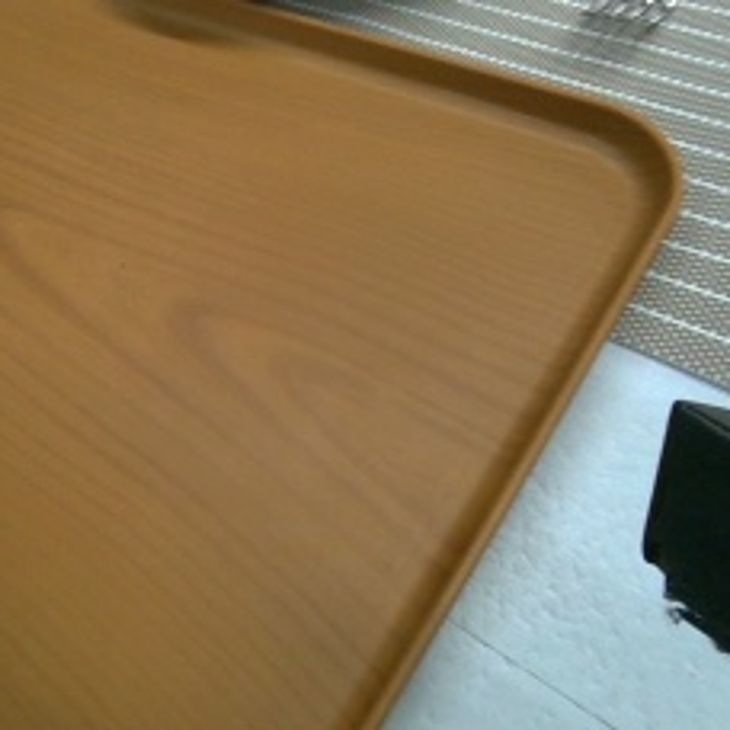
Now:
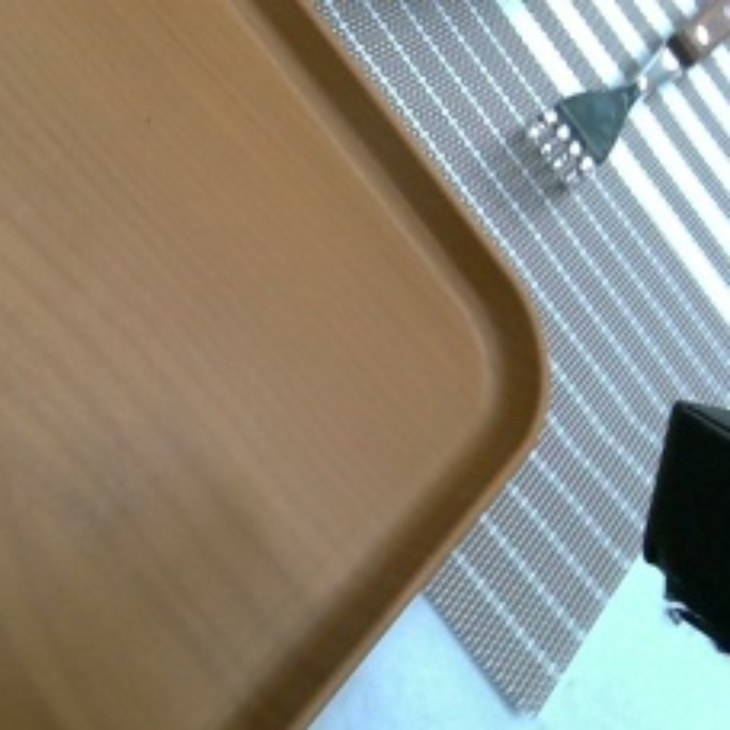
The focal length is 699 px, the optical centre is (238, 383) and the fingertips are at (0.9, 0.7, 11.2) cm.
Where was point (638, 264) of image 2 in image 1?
out of view
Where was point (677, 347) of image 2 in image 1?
out of view
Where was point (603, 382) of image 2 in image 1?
out of view
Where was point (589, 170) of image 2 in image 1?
[674, 3]
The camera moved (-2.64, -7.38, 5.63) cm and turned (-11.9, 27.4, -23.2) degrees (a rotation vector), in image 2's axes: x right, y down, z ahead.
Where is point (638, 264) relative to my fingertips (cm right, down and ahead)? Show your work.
Same point in image 1: out of view, so can't triangulate
Depth ≈ 21.7 cm
Right of the camera = (x - centre x) * depth / focal length = (638 - 238) * 21.7 / 699 = 12.4 cm
Down from the camera = (y - centre y) * depth / focal length = (264 - 383) * 21.7 / 699 = -3.7 cm
Offset = (right, down, depth) - fingertips = (12.4, -3.7, 21.7) - (0.9, 0.7, 11.2) = (11.5, -4.4, 10.5) cm
Between the fingers? no
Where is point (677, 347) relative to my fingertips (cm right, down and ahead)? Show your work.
Same point in image 1: out of view, so can't triangulate
Depth ≈ 21.5 cm
Right of the camera = (x - centre x) * depth / focal length = (677 - 238) * 21.5 / 699 = 13.5 cm
Down from the camera = (y - centre y) * depth / focal length = (347 - 383) * 21.5 / 699 = -1.1 cm
Offset = (right, down, depth) - fingertips = (13.5, -1.1, 21.5) - (0.9, 0.7, 11.2) = (12.6, -1.8, 10.3) cm
Between the fingers? no
